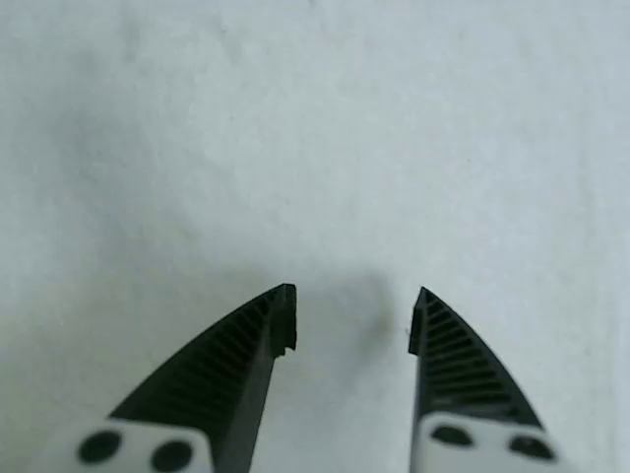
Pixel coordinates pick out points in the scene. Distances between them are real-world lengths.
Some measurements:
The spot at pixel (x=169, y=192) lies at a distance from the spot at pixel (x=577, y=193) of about 5.2 inches.
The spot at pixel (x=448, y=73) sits 5.8 inches from the camera.
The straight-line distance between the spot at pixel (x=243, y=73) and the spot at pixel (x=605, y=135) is 4.7 inches.
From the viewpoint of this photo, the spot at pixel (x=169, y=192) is 5.8 inches away.
